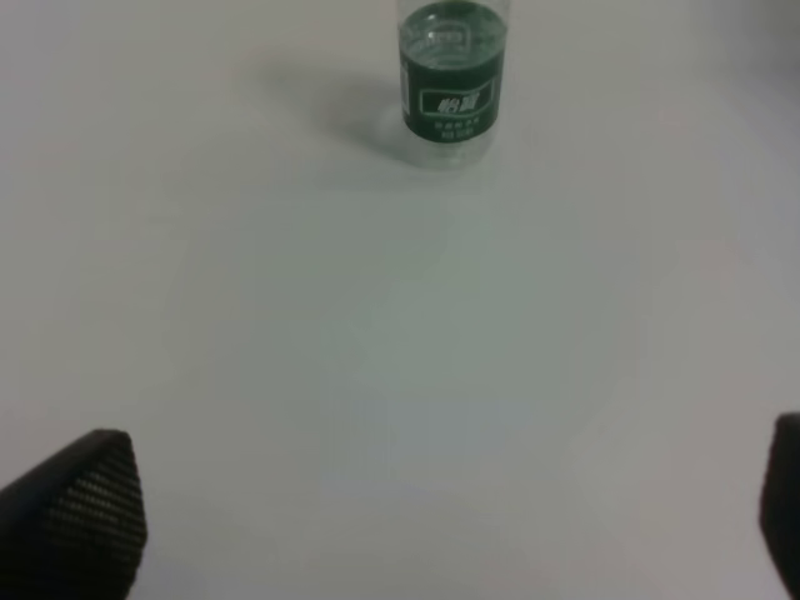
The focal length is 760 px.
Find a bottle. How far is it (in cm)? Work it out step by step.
Position in the image: (454, 78)
Edges: (401, 83), (501, 83)
Span in pixels = 501 - 401 = 100 px
Actual span ≈ 5.7 cm
Distance from the camera = focal length × actual span / span in pixels = 760 × 5.7 / 100 = 43.3 cm
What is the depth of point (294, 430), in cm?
36.0
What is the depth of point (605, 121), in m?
0.495
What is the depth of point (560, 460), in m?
0.352
